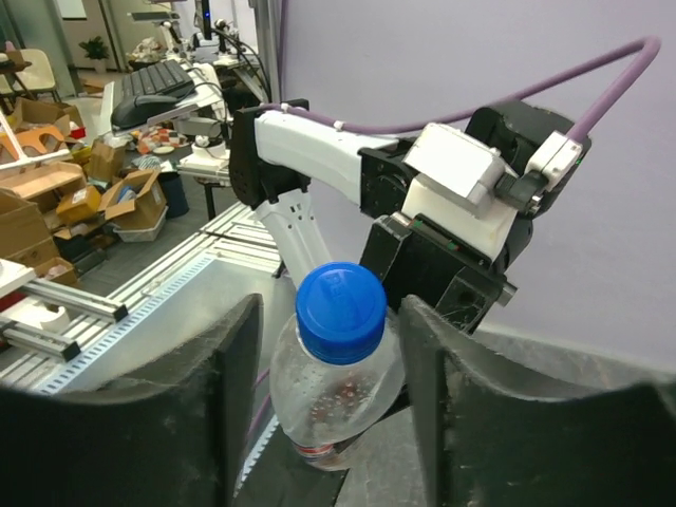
How far apart sideways are the gripper tips and the blue cap, and in what direction? -> right: 0.004 metres
